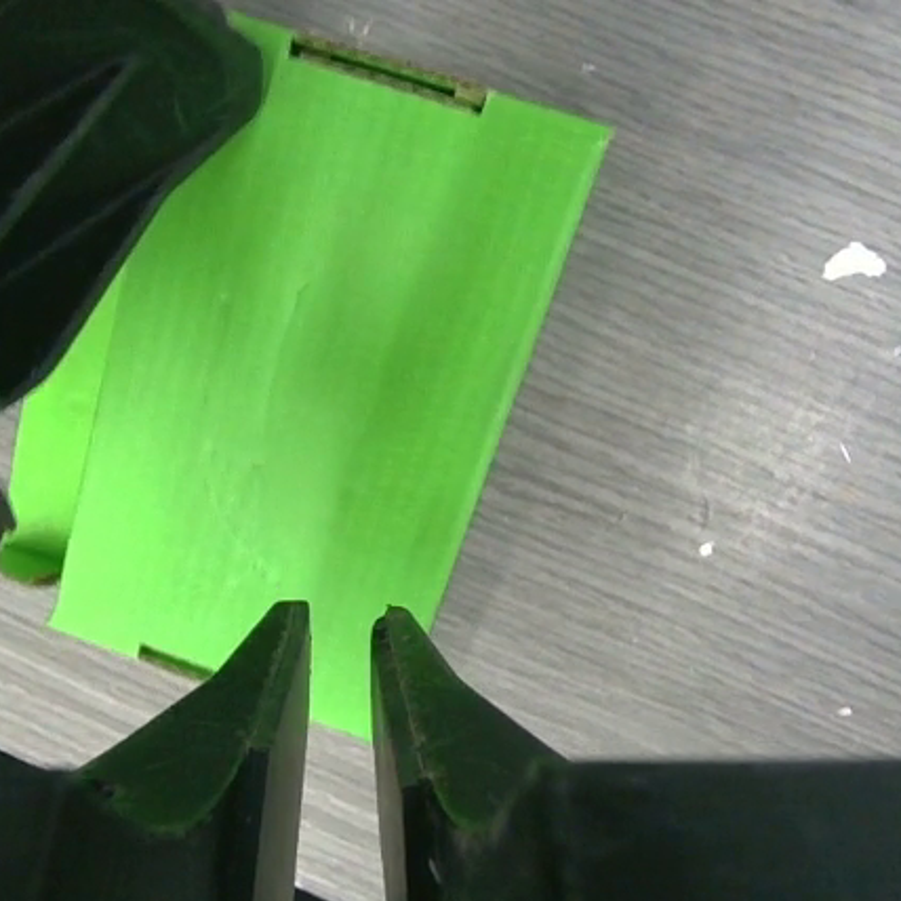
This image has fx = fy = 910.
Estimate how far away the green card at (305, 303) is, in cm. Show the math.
True span: about 12.6 cm
Opposite edges: (173, 665), (392, 66)
Span in pixels = sqrt((392 - 173)^2 + (665 - 66)^2) = 638 px
Distance from the camera = focal length * true span / span in pixels = 910 * 12.6 / 638 = 18.0 cm
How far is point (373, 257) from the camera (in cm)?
16.1
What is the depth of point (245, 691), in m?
0.104
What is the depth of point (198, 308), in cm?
17.1
